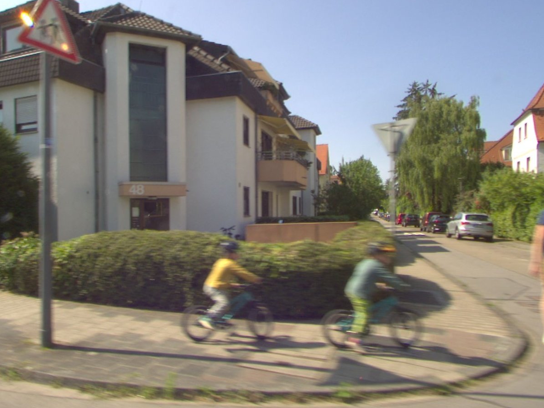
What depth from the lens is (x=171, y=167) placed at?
53.5ft

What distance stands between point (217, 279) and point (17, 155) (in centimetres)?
989

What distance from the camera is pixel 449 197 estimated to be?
1989 inches

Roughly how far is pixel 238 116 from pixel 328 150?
45.4 metres

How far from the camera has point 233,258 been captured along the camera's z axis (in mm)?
5118

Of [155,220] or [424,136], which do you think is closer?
[155,220]

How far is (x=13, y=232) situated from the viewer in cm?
1109

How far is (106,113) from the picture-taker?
1552 cm

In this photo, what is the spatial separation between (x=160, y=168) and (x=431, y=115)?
1621 inches

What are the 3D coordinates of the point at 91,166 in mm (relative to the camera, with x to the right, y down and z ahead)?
(-6439, -1302, 15353)

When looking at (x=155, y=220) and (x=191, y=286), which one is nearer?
(x=191, y=286)

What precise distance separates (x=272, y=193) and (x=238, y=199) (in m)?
7.05

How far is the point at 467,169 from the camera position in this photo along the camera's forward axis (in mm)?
49124

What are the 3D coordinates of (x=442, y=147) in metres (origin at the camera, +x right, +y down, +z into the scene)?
(16.67, -5.39, 47.52)

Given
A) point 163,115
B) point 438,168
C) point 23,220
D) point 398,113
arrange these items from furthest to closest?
point 398,113
point 438,168
point 163,115
point 23,220

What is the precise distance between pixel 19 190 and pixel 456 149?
46.0 meters

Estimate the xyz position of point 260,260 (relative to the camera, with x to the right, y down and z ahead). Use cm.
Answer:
(-17, 72, 600)

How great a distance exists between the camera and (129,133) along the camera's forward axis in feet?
50.7

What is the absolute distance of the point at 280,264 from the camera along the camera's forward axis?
5923mm

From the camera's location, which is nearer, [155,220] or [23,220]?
[23,220]

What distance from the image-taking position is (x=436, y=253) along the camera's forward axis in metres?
19.0

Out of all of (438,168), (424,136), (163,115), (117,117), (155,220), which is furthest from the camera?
(424,136)

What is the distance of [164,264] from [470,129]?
50.7m
